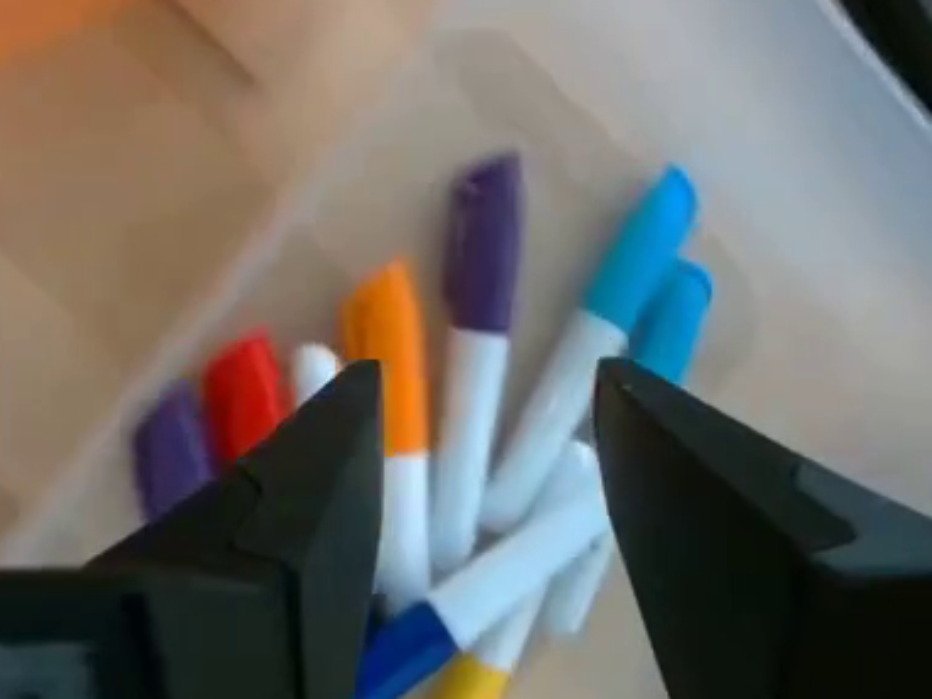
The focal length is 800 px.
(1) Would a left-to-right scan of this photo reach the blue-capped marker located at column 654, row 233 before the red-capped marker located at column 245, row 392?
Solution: no
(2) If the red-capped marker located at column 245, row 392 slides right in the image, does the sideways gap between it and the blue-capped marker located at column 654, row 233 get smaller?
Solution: yes
